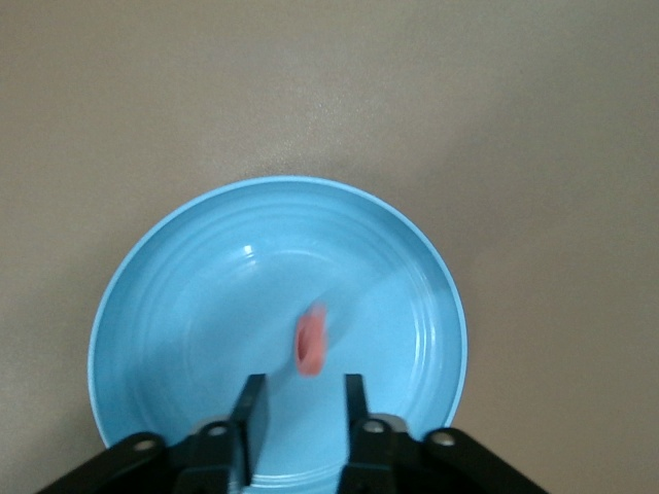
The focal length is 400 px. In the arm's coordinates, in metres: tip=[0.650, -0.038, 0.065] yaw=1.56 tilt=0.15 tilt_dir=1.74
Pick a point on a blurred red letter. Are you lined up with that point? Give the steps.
Blurred red letter: at (310, 343)
Spot straight below the gripper: (295, 343)
Error right in the image ≈ 0.009 m
Error up in the image ≈ -0.001 m
Image right, in the arm's axes = (cos(yaw), sin(yaw)) = (cos(1.56), sin(1.56)) = (0.011, 1.000)
Image up, in the arm's axes = (-sin(yaw), cos(yaw)) = (-1.000, 0.011)
Move = error right × image right + error up × image up = 0.009 × (0.011, 1.000) + (-0.001) × (-1.000, 0.011) = (0.001, 0.009) m
Target = tip + move = (0.650, -0.038) + (0.001, 0.009) = (0.651, -0.029) m
Distance to move = √(0.001² + 0.009²) = 0.009 m
Lined up (within 0.02 m)? 0.009 < 0.02, so yes
